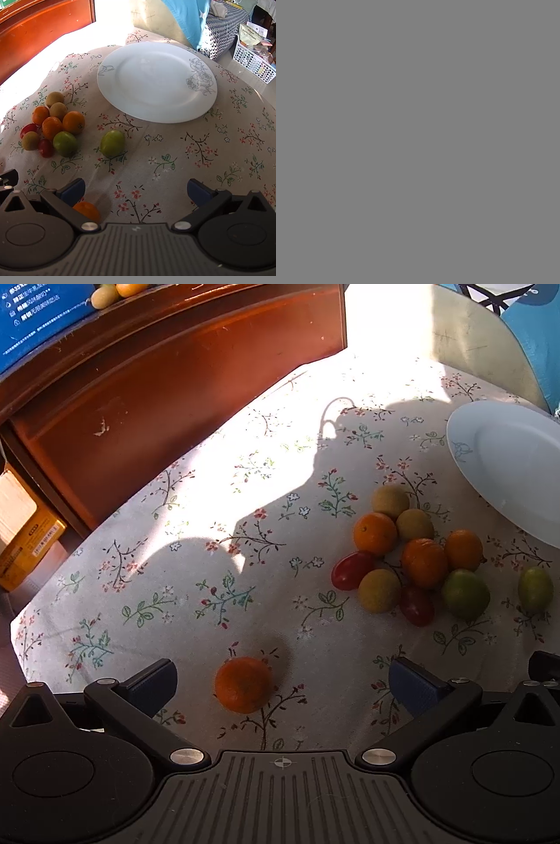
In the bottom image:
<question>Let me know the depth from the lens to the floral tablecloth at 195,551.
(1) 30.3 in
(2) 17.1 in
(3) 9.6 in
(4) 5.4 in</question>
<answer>3</answer>
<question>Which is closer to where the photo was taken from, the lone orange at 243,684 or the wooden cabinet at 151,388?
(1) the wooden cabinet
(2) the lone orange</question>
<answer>2</answer>
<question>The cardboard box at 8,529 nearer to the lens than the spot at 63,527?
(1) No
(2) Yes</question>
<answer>2</answer>
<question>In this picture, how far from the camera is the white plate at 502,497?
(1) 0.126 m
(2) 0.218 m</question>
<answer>2</answer>
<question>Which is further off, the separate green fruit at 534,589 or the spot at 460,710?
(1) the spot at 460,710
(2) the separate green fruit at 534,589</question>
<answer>2</answer>
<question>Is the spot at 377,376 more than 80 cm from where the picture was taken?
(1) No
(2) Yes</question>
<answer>1</answer>
